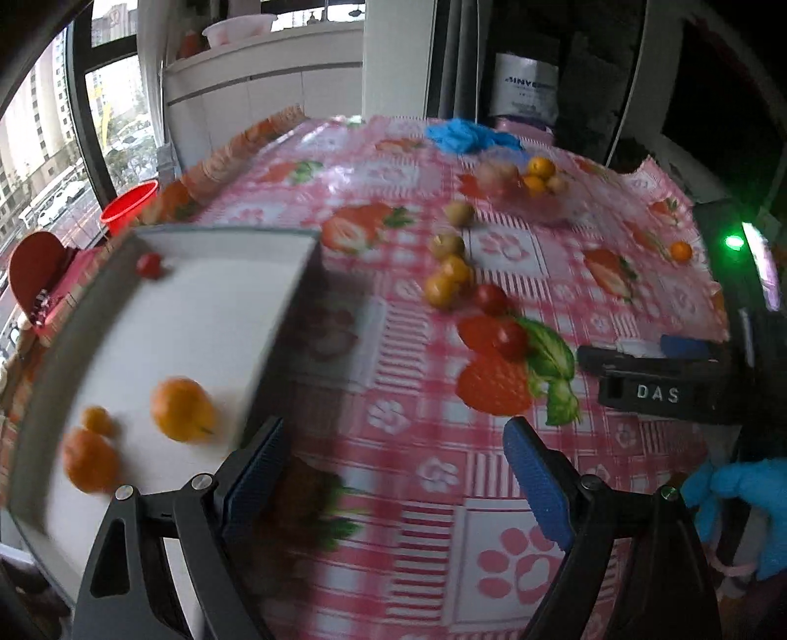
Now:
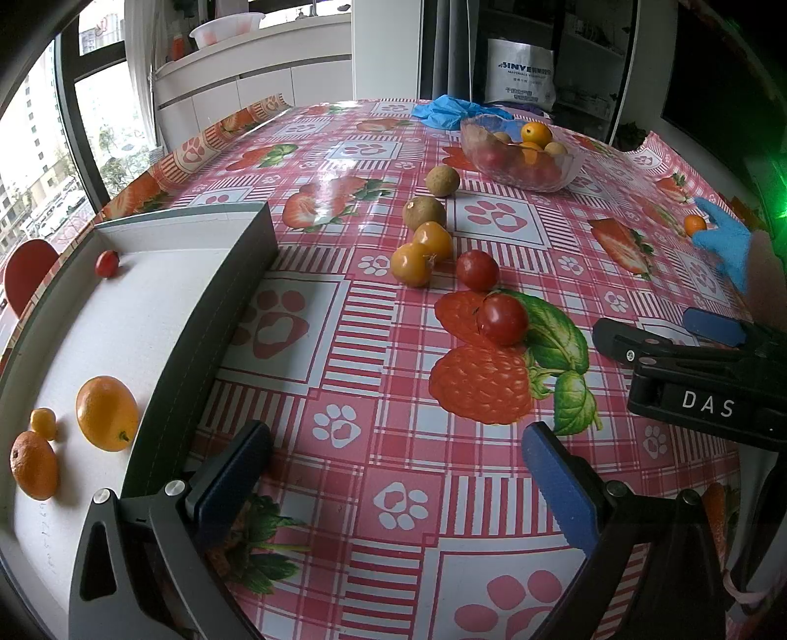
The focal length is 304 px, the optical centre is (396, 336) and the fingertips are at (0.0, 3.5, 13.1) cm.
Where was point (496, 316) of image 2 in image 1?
[504, 337]
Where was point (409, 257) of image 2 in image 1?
[439, 287]
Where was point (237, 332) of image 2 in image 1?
[295, 341]
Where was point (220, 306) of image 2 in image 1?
[285, 321]
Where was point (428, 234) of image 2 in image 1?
[452, 267]
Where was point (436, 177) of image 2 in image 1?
[455, 212]
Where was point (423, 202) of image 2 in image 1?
[447, 237]
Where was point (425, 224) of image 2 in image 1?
[449, 257]
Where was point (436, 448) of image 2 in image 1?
[461, 433]
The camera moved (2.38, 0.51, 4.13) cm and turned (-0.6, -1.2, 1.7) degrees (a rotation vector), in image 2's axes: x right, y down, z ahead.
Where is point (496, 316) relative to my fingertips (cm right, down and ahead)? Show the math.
Match in image 1: (504, 337)
Lens distortion: too large to triangulate
Depth ≈ 12.9 cm
Right of the camera ≈ 4.4 cm
Down from the camera ≈ -0.9 cm
Offset = (right, down, depth) - fingertips = (4.4, -0.9, 12.9) - (0.0, 3.5, 13.1) = (4.4, -4.4, -0.2) cm
Between the fingers? no
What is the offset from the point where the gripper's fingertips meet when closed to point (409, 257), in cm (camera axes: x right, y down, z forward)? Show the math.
Match in image 1: (439, 287)
Lens distortion: small
With the camera's turn undone = (439, 287) rotated by (0.6, 1.2, -1.7) degrees = (444, 282)
Shift in x = 444 - 409 = 35 px
Pixels from centre = 444 - 396 = 48 px
Depth = (focal length · move right - pixels from centre · move ahead) / shift = (304 · 2.38 - 48 · 4.13) / 35 = (723.52 - 198.24) / 35 = 525.28 / 35 = 15.0 cm
Right of the camera = (x - centre x) · depth / focal length = (409 - 396) · 15.0 / 304 = 0.6 cm
Down from the camera = (y - centre y) · depth / focal length = (257 - 336) · 15.0 / 304 = -3.9 cm
Offset = (right, down, depth) - fingertips = (0.6, -3.9, 15.0) - (0.0, 3.5, 13.1) = (0.6, -7.4, 1.9) cm
Between the fingers? no
